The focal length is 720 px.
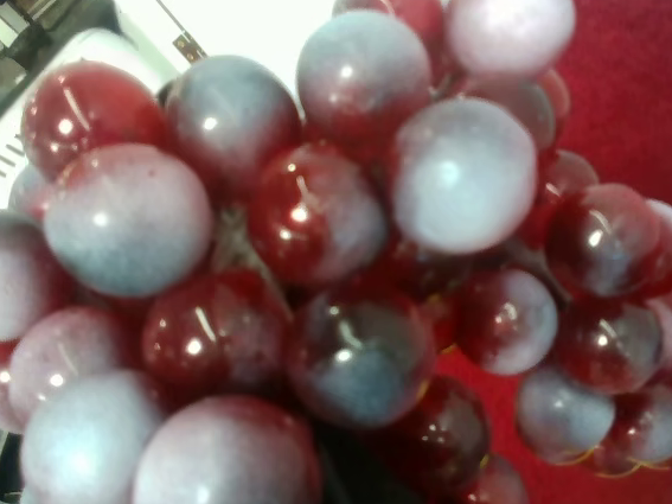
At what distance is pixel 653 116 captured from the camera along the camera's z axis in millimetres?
442

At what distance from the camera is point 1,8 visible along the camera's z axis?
42.9cm

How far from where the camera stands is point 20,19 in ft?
1.436

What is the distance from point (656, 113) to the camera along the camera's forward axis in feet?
1.447
